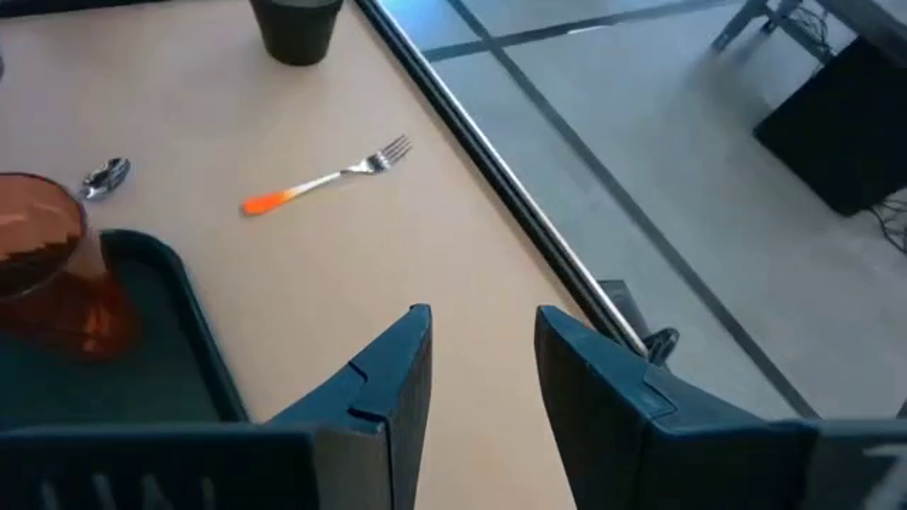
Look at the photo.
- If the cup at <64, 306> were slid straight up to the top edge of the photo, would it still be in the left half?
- Yes
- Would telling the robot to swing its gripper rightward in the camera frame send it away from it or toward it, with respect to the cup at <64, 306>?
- Away from it
